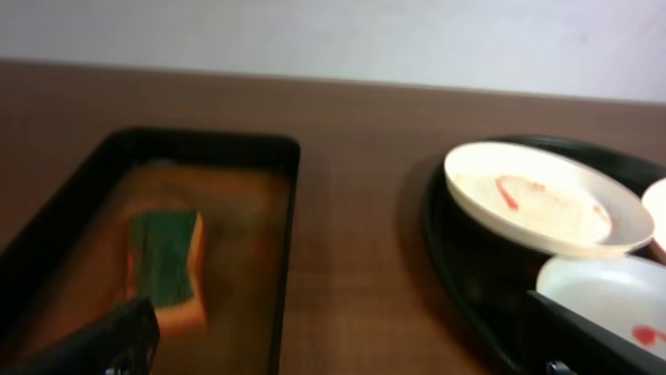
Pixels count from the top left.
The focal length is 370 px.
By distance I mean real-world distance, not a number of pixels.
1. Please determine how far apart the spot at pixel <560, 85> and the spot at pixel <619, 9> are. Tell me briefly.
Around 5.0 in, point to point.
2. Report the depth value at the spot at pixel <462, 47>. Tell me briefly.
Roughly 22.4 in from the viewpoint.
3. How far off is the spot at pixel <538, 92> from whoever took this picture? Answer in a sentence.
Its depth is about 24.3 in.
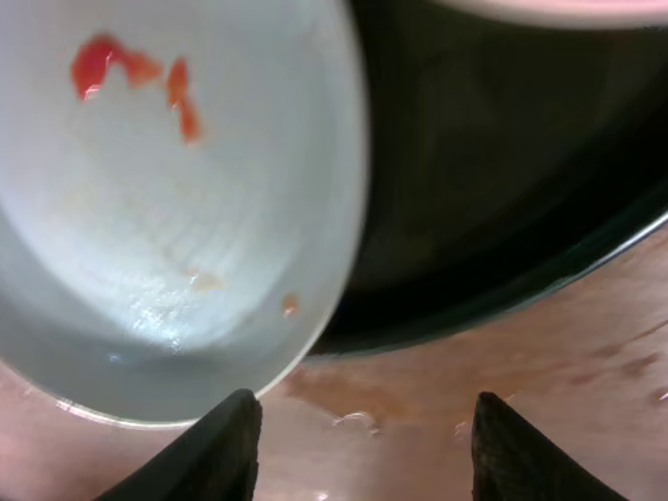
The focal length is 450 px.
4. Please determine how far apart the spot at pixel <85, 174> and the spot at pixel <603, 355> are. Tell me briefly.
Around 7.2 in, point to point.
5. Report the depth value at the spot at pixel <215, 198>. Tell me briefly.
Roughly 5.8 in from the viewpoint.
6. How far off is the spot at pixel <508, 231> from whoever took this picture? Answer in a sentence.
Its depth is about 5.0 in.
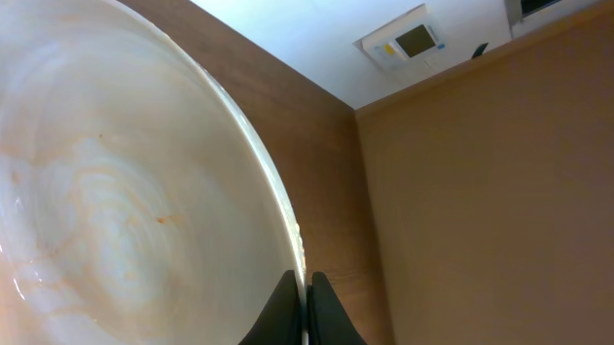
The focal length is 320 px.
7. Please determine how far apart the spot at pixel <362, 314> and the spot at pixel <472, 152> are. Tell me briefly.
Around 15.0 in, point to point.
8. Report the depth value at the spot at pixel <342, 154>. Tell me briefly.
Roughly 27.9 in from the viewpoint.
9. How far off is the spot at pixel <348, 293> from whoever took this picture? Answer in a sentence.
Its depth is about 22.4 in.
